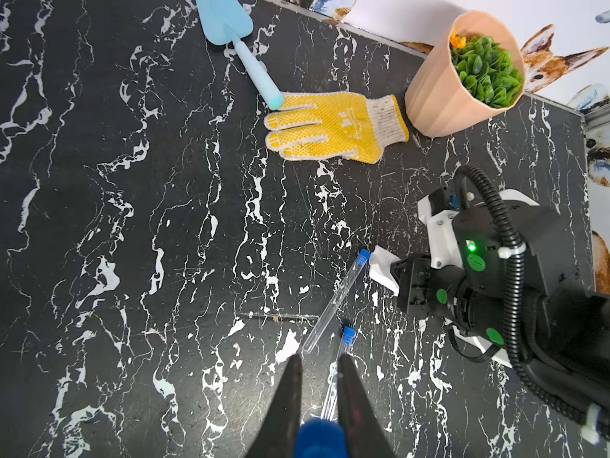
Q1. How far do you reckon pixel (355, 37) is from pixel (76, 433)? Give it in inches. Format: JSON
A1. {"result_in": 24.7}

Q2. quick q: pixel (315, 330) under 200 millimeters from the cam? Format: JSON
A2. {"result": false}

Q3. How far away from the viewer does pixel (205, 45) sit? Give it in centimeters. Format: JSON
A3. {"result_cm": 37.0}

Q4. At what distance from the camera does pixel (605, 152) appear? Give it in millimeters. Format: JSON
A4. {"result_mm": 564}

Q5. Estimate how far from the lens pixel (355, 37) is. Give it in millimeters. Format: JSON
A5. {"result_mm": 428}

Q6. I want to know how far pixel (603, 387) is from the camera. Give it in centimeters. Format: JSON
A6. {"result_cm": 13.6}

